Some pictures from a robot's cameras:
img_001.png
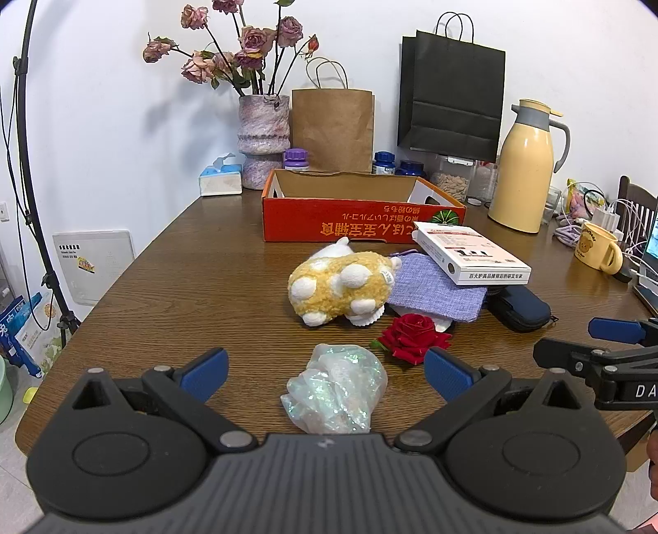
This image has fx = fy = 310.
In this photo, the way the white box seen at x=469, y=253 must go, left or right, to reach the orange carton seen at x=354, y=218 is left.
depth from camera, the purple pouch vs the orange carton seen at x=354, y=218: closer
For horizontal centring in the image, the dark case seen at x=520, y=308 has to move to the left.
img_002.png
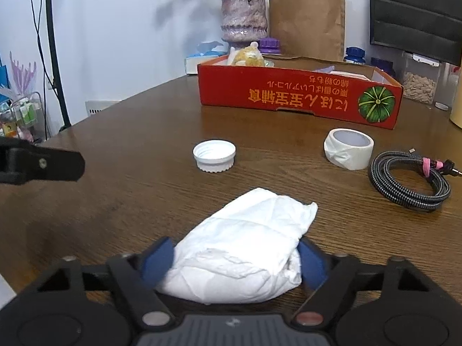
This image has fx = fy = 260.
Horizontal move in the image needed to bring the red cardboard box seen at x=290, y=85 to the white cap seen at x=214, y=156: left.
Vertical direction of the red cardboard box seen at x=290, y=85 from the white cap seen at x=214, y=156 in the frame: up
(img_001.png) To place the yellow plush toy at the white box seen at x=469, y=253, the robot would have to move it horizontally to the right in the image.
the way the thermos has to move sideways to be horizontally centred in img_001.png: left.
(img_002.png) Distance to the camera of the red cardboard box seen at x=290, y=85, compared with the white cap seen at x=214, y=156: farther.
